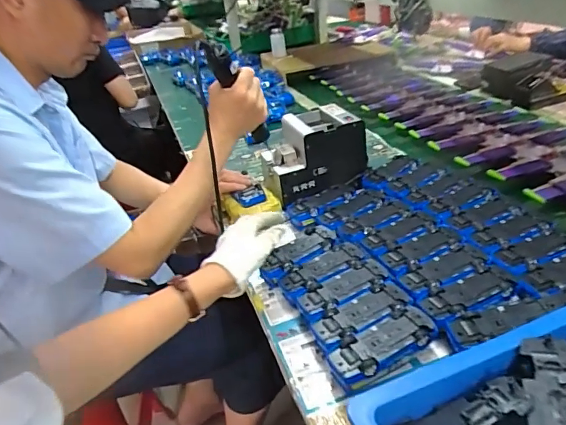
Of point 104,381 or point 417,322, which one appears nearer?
point 104,381

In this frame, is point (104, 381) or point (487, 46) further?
point (487, 46)

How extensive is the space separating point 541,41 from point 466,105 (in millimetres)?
614

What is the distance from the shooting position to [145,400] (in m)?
1.426

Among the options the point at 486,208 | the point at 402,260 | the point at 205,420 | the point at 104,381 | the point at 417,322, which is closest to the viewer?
the point at 104,381

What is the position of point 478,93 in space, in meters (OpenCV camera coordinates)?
(0.544, -0.331, 1.268)

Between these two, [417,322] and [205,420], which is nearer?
[417,322]

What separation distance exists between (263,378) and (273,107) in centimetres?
77.0

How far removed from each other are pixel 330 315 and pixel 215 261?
0.160 m

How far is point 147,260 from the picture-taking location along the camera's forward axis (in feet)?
2.320

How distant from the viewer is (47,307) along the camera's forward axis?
0.738 m

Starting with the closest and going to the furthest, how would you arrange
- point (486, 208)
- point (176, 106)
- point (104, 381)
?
point (104, 381) → point (486, 208) → point (176, 106)

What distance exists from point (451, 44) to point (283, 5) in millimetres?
822

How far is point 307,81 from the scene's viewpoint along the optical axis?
5.313 feet

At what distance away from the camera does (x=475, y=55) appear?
1.602 metres

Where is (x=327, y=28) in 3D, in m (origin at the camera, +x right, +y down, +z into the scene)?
(0.224, -0.934, 2.315)

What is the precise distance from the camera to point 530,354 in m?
0.401

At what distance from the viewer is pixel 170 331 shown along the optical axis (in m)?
0.523

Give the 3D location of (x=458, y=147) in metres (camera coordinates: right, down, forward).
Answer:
(0.384, -0.142, 0.995)

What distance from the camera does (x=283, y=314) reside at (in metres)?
0.648

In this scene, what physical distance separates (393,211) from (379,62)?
960 millimetres

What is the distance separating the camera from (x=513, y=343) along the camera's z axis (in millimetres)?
412

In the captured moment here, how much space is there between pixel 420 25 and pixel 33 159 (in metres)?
0.691
